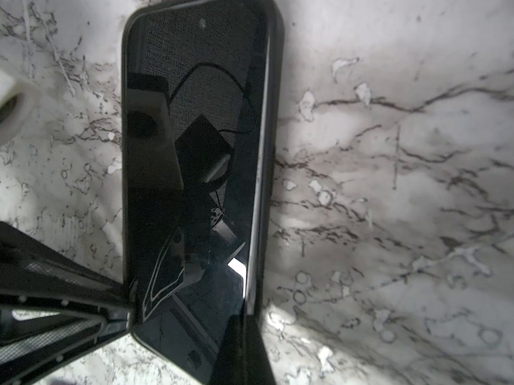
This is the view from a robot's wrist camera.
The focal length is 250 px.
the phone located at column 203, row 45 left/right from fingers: left by 1.5 cm
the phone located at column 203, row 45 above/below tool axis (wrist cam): up by 9.1 cm
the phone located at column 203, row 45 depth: 9.9 cm
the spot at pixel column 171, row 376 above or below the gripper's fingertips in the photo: below
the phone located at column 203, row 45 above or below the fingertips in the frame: above
